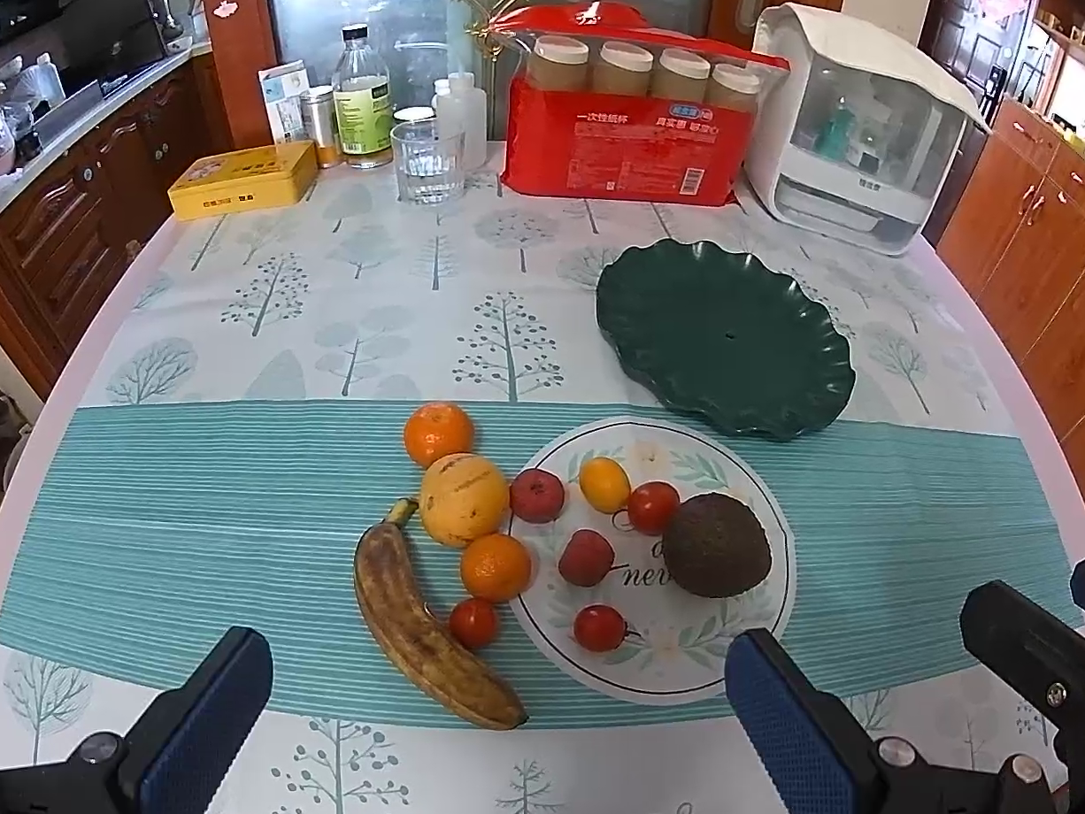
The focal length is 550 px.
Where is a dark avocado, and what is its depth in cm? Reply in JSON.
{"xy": [714, 541], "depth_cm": 28.6}
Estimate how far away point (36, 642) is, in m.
0.280
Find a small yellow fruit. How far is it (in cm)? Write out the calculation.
Position in the image: (606, 488)
Edges: (588, 460), (620, 508)
Size in the image = √((620 - 588)² + (508 - 460)²) = 58 px
Physical size ≈ 3.6 cm
Depth = focal length · physical size / size in the image = 550 · 3.6 / 58 = 34.1 cm
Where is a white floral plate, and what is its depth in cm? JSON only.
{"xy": [665, 664], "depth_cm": 29.4}
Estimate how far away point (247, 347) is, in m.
0.429
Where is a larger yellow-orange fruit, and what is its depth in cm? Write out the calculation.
Position in the image: (463, 500)
Edges: (421, 519), (502, 475)
Size in the image = √((502 - 421)² + (519 - 475)²) = 92 px
Physical size ≈ 5.3 cm
Depth = focal length · physical size / size in the image = 550 · 5.3 / 92 = 31.7 cm
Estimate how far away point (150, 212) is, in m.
1.411
